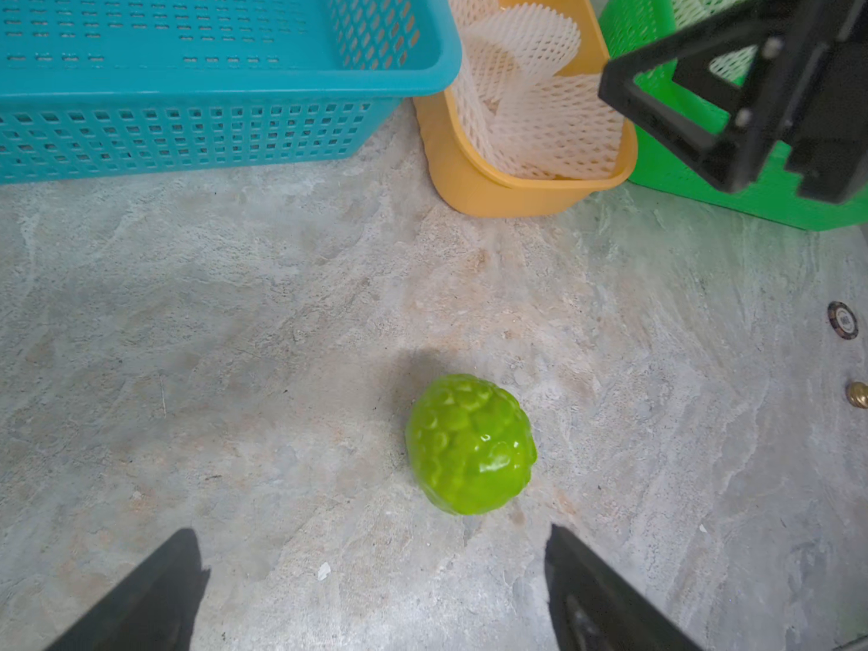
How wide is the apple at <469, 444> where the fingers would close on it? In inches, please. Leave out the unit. 2.7
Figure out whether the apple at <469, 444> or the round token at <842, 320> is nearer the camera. apple
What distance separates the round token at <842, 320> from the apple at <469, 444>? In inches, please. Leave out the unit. 19.8
